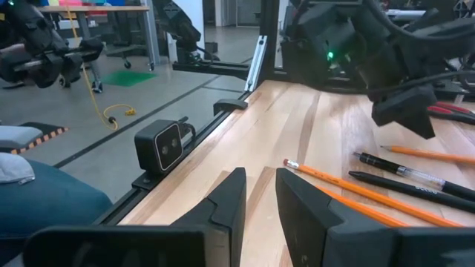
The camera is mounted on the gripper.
Which direction, right or left, in the camera's frame, would you tell someone to slide the black pen at (450, 188) so it sits level with the gripper side to side?
Left
Which side should I shove the orange pencil at (419, 213) from, left or right, so it slides out of the frame across the closer side edge?
Left
